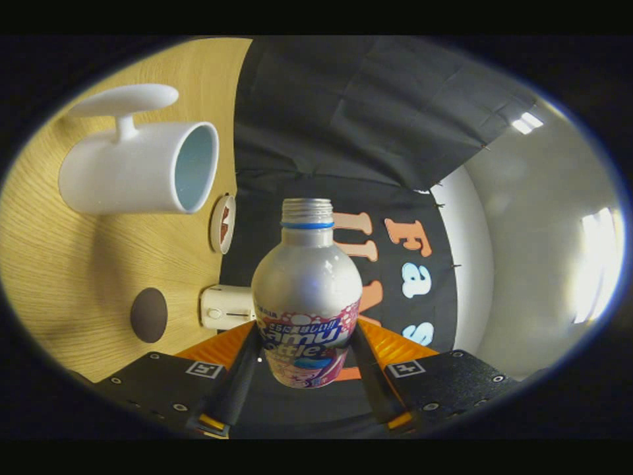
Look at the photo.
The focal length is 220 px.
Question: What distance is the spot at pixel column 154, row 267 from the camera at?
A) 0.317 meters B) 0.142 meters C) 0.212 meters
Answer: C)

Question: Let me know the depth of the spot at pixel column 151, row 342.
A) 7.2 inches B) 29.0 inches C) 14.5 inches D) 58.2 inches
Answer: A)

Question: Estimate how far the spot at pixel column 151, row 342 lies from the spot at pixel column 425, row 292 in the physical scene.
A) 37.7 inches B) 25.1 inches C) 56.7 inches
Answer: A)

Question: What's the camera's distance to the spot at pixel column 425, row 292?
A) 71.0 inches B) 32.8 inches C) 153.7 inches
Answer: B)

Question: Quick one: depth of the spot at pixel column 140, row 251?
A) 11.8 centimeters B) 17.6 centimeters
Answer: B)

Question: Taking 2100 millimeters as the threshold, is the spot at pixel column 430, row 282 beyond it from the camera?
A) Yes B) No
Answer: B)

